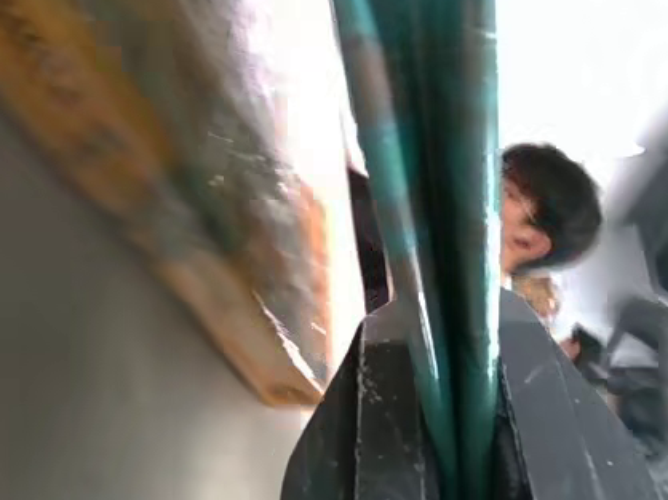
- the point at x=328, y=401 range from camera: 65 millimeters
- distance from camera to the point at x=462, y=331: 63 millimeters
- the point at x=411, y=19 camera distance: 59 millimeters
- the point at x=328, y=401 to the point at x=411, y=19 dist: 39 millimeters
